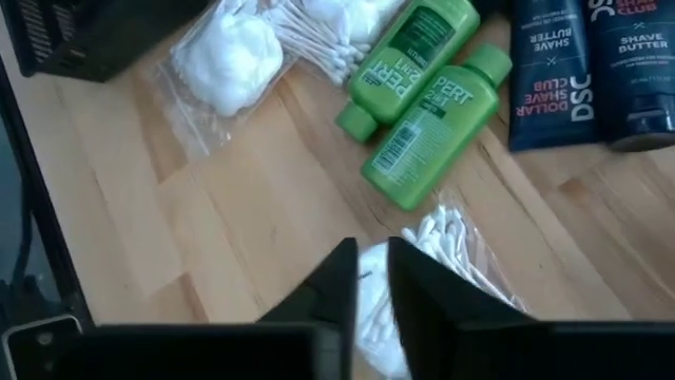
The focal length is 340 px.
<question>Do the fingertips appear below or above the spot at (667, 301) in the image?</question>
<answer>above</answer>
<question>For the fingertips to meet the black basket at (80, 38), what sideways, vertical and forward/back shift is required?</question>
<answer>19.3cm to the left, 7.2cm up, 15.9cm forward</answer>
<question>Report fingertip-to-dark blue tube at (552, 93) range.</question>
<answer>14.2cm</answer>
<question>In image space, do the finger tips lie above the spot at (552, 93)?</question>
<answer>no</answer>
